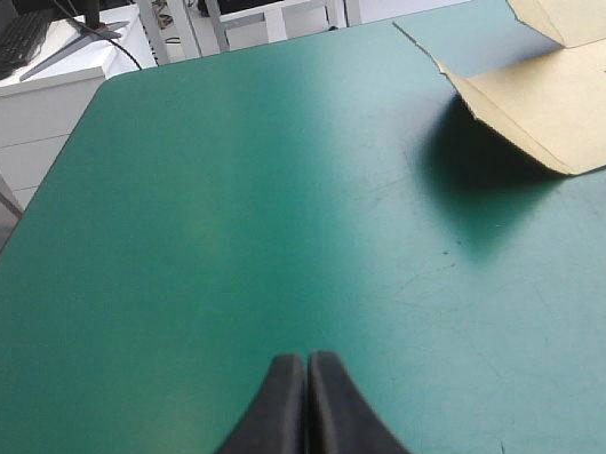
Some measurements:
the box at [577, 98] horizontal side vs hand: right
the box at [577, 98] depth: 46.6 cm
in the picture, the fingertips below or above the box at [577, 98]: below
